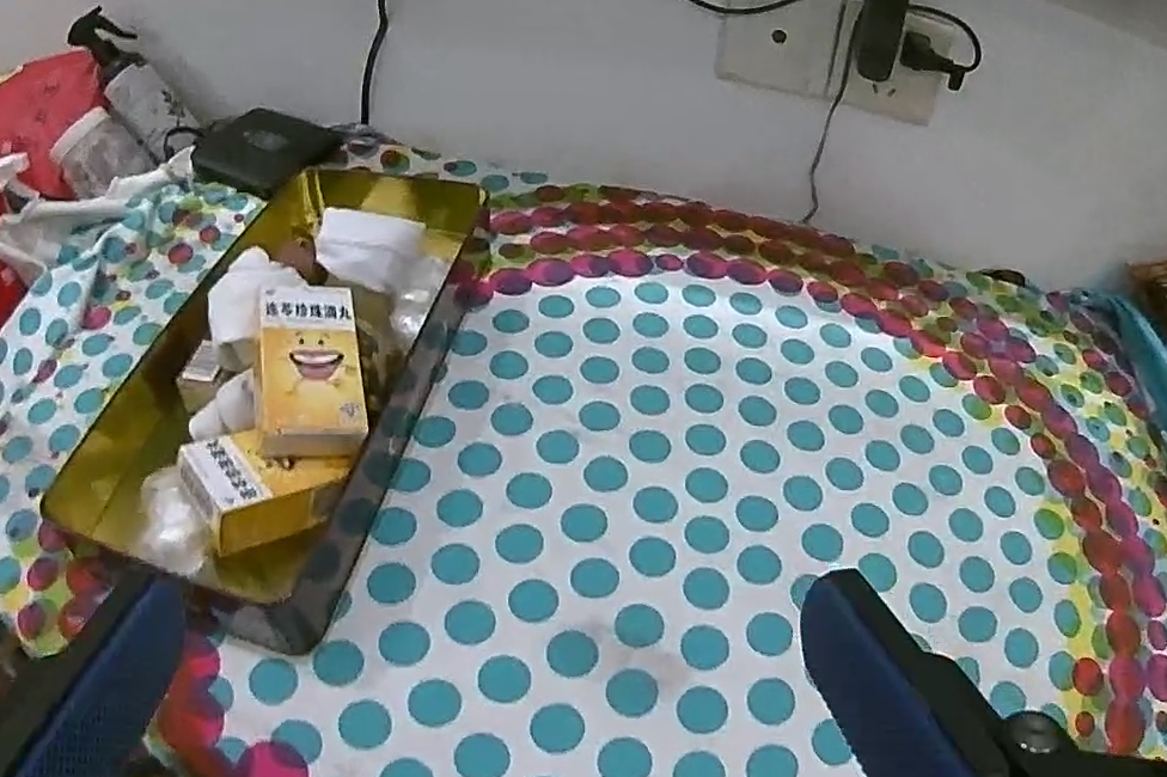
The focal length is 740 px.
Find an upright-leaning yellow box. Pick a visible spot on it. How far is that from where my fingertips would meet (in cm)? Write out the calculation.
Where the fingertips would meet: pixel (498, 565), depth ≈ 12.9 cm
Upright-leaning yellow box: pixel (312, 407), depth ≈ 34.2 cm
Forward = object depth - fingertip depth = 34.2 - 12.9 = 21.3 cm
Right of the fingertips ≈ -8.7 cm
Down from the fingertips ≈ -1.6 cm
Straight-line distance = √(forward² + right² + down²) = √(21.3² + (-8.7)² + (-1.6)²) = 23.1 cm
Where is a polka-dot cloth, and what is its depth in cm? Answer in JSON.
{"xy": [557, 725], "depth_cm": 30.4}
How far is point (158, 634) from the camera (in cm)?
9.7
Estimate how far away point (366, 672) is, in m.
0.323
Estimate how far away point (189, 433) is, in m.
0.420
